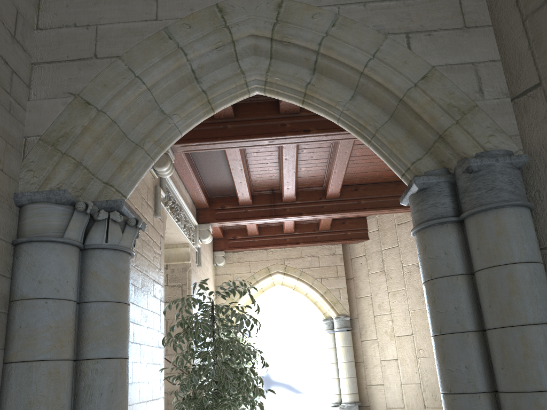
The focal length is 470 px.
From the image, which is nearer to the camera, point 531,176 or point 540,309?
point 540,309

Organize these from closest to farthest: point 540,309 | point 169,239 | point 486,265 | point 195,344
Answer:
point 540,309 → point 486,265 → point 195,344 → point 169,239

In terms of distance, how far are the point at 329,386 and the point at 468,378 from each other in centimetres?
587

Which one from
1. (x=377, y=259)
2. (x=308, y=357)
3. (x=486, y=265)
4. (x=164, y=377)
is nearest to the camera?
(x=486, y=265)

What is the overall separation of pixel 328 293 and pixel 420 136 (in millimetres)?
5700

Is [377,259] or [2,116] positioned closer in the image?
[2,116]

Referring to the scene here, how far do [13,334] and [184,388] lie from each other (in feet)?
4.68

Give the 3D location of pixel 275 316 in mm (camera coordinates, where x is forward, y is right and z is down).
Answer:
(9396, 48, 1774)

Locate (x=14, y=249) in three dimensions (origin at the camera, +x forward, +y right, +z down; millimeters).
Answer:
(1922, -1053, 89)

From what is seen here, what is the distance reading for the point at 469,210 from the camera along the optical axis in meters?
1.96

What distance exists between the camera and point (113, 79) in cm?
214

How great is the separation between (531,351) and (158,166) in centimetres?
321

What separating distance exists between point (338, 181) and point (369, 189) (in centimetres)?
79

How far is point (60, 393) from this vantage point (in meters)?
1.78

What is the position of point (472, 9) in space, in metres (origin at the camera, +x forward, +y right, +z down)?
(2.19, 0.92, -1.01)

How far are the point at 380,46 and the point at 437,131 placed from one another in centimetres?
47

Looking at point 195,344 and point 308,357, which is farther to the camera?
point 308,357

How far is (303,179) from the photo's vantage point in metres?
6.13

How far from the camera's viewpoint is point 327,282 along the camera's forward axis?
25.2ft

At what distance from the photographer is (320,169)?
587cm

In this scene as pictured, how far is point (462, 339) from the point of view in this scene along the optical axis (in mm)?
1896

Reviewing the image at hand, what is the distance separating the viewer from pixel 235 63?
2.32 meters

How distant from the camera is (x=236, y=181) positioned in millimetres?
5602
